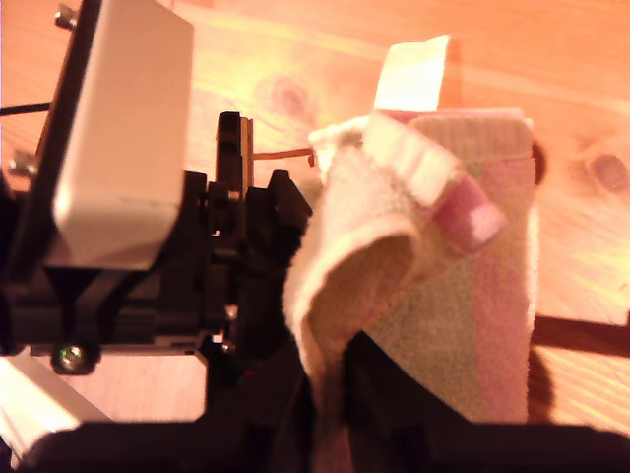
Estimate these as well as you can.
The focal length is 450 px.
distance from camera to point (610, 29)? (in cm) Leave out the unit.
17.8

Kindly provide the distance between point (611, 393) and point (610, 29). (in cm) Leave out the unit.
14.7

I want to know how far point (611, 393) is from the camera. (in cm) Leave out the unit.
18.4

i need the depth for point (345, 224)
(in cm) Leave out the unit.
10.6

